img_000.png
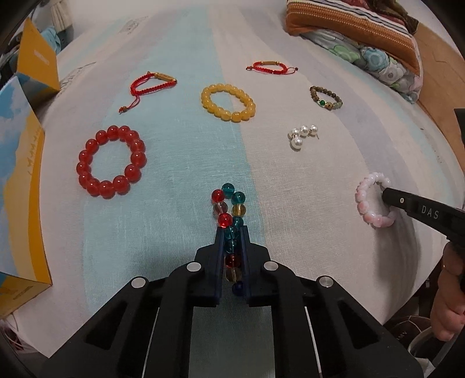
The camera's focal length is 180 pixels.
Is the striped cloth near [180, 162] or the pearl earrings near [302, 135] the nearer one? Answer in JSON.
{"result": "striped cloth"}

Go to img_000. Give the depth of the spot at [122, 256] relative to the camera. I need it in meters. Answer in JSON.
{"result_m": 0.103}

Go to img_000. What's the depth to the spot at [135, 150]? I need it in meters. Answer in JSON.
{"result_m": 0.137}

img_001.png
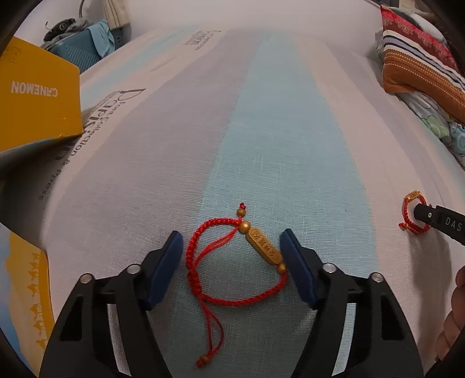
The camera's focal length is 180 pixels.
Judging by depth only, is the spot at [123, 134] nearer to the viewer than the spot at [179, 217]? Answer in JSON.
{"result": false}

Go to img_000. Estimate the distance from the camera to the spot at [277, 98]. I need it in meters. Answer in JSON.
{"result_m": 0.198}

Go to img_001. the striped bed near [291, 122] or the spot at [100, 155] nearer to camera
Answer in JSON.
{"result": "spot at [100, 155]"}

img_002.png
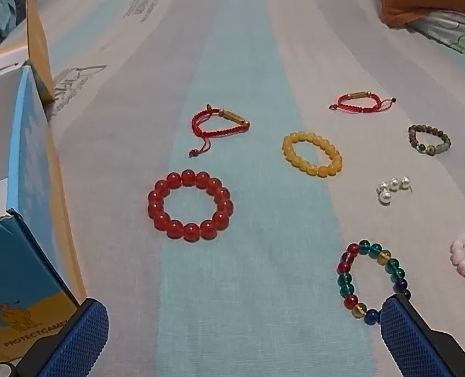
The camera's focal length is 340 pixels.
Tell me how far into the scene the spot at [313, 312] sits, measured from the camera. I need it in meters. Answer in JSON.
{"result_m": 0.215}

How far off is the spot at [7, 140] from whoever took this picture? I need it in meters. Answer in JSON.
{"result_m": 0.305}

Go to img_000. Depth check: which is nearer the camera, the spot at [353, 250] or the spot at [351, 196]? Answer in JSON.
{"result": "spot at [353, 250]"}

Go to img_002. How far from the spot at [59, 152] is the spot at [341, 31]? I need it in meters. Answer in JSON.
{"result_m": 0.682}

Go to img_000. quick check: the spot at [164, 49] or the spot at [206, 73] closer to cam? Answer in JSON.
{"result": "spot at [206, 73]"}

